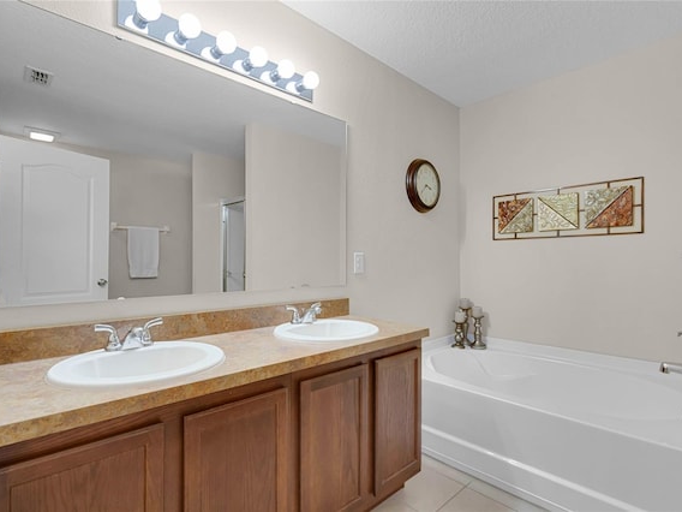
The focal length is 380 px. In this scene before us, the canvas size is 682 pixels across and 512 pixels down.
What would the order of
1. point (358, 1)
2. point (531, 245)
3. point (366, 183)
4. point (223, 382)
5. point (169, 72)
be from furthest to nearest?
point (531, 245), point (366, 183), point (358, 1), point (169, 72), point (223, 382)

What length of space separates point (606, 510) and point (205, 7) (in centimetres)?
279

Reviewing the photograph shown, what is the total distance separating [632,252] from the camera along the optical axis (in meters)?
2.36

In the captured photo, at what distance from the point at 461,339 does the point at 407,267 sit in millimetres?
807

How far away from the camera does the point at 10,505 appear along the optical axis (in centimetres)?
80

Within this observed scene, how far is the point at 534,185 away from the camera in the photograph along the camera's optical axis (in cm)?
279

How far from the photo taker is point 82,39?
1.36 meters

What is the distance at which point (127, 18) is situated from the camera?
4.75ft

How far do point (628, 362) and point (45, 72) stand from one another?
3287mm

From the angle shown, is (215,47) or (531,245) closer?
(215,47)

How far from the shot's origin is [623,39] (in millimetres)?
2218

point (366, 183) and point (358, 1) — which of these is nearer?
point (358, 1)

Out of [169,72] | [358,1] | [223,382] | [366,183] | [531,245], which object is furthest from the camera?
[531,245]

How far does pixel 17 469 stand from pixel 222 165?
4.24 feet

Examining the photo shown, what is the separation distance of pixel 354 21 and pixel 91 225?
5.54ft

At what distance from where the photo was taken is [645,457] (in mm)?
1522

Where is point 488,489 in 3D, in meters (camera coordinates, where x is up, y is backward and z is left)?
(-1.21, -1.96, -0.76)

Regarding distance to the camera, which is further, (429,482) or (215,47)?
(429,482)

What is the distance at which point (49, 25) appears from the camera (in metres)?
1.30

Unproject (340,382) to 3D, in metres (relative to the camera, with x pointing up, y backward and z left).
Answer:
(-0.50, -1.47, 0.00)

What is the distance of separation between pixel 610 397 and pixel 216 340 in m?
2.38

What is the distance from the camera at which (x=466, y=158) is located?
125 inches

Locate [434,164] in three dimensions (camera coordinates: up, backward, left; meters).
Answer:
(0.71, -2.93, -0.72)
